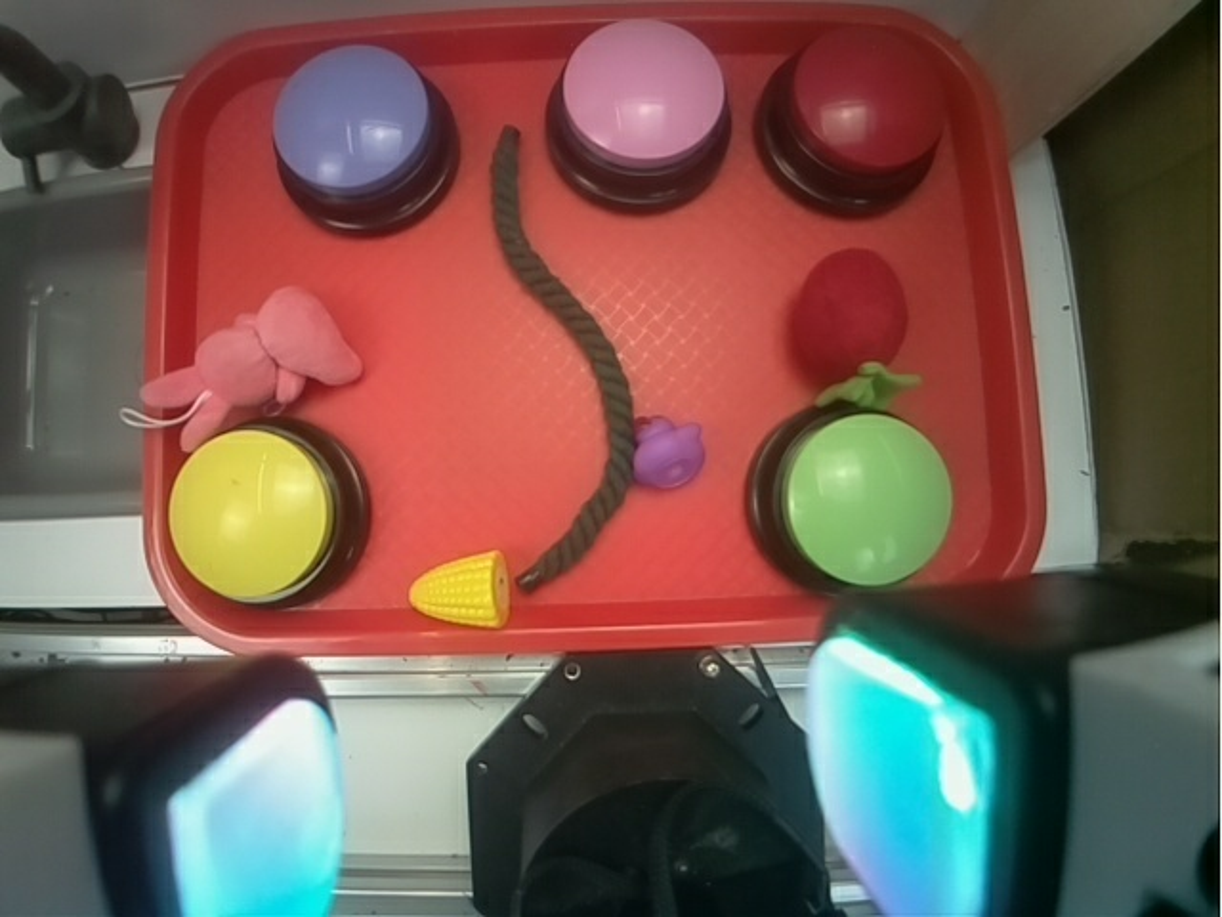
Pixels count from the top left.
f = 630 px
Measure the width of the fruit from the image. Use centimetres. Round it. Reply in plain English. A gripper closing on the fruit needs an opening of about 5 cm.
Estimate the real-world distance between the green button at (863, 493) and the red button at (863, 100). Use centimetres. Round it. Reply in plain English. Taking depth into account, the green button at (863, 493) and the red button at (863, 100) are 17 cm apart.
